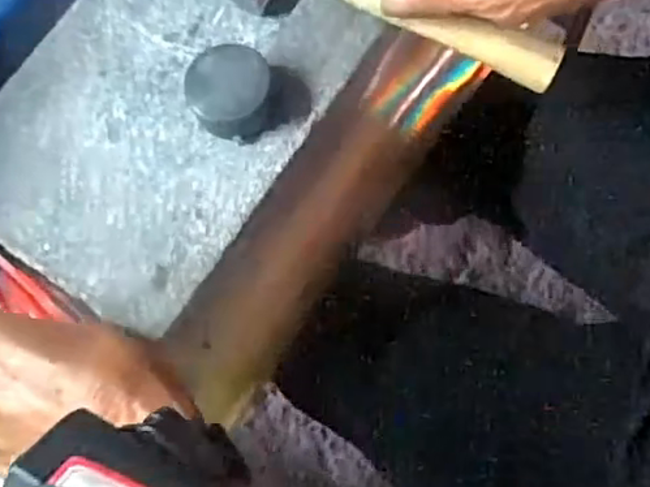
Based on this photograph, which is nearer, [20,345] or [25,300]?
[20,345]

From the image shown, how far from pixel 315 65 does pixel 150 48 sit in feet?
0.257

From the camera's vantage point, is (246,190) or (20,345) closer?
(20,345)

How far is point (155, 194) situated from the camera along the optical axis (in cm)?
34.7

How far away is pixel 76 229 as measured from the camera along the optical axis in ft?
1.133

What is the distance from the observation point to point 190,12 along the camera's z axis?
1.221 ft

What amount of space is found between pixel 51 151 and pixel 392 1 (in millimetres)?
167

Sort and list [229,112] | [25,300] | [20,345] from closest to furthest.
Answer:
[20,345] → [229,112] → [25,300]

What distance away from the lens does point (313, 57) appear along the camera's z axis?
360mm

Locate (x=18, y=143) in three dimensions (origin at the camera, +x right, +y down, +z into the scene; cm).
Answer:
(-13.8, -4.6, 36.2)

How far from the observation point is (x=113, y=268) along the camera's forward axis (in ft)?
1.106

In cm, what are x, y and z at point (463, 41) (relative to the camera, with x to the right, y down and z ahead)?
(6.3, -9.1, 34.2)

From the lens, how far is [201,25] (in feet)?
1.213

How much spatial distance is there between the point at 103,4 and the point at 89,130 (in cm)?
6.4

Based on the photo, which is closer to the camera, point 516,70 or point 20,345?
point 20,345

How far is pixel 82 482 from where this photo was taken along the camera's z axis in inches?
8.86

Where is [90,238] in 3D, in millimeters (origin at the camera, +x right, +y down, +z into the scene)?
(-100, -2, 343)

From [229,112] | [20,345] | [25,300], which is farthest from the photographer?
[25,300]

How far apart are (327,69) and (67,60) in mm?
121

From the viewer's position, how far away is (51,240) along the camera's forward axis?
0.346 metres

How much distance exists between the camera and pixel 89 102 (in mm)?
362

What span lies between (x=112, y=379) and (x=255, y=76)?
0.457 feet
